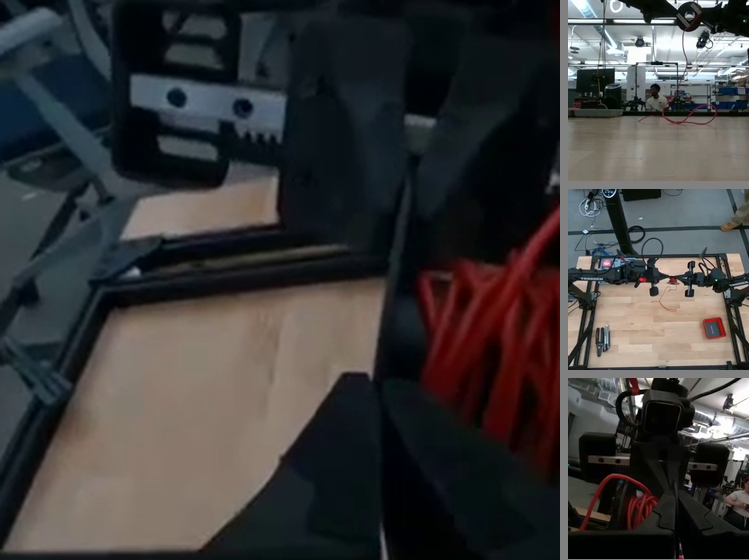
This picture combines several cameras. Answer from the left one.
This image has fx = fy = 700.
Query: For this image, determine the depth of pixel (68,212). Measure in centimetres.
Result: 246.6
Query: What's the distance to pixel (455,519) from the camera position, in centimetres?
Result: 6.4
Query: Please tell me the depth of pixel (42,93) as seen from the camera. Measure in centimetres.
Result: 164.4
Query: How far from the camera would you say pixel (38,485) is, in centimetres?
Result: 50.5
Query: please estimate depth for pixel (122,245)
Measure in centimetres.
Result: 68.1
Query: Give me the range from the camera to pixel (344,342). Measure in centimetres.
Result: 53.3
